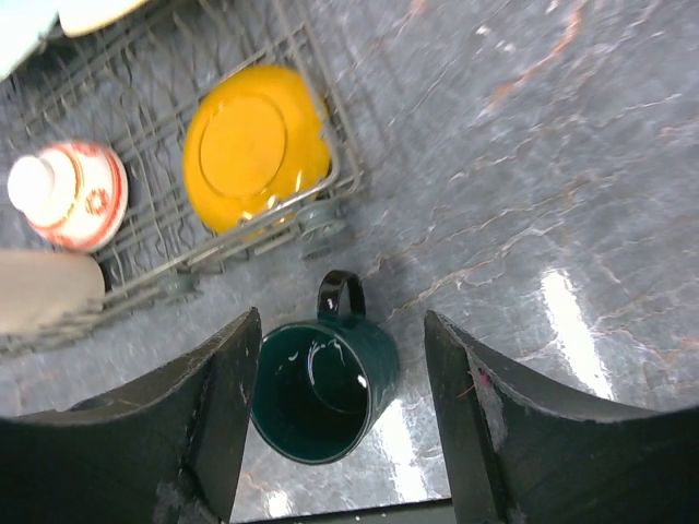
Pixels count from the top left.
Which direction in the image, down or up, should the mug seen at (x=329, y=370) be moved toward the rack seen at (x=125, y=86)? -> Up
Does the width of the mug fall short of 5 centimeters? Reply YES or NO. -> NO
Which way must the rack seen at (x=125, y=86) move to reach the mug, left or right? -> Right
